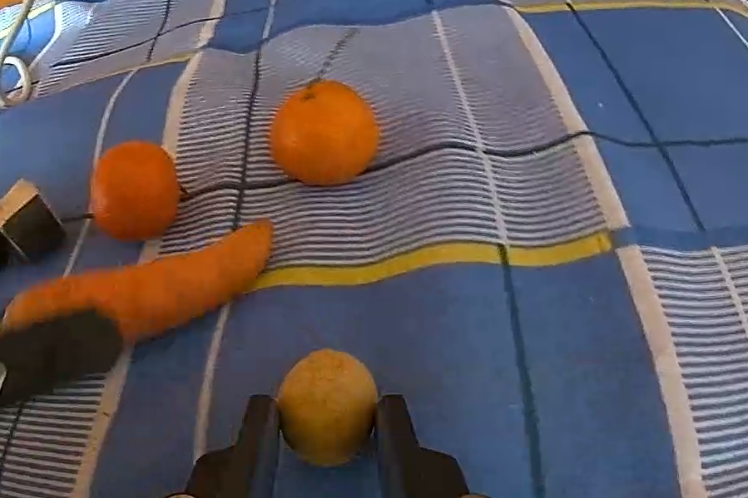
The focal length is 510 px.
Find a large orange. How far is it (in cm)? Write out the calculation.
Location: (324, 130)
Edge pixels: (286, 173), (361, 98)
Size in pixels = √((361 − 286)² + (173 − 98)²) = 106 px
Actual size ≈ 3.7 cm
Distance from the camera = focal length × actual size / size in pixels = 510 × 3.7 / 106 = 17.8 cm
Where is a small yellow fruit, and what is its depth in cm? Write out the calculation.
Location: (329, 392)
Edge pixels: (296, 452), (357, 360)
Size in pixels = √((357 − 296)² + (452 − 360)²) = 110 px
Actual size ≈ 2.7 cm
Distance from the camera = focal length × actual size / size in pixels = 510 × 2.7 / 110 = 12.5 cm
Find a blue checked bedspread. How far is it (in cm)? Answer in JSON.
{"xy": [666, 250], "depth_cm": 13.6}
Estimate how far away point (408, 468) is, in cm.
9.1
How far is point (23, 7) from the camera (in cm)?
21.0
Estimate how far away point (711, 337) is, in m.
0.118
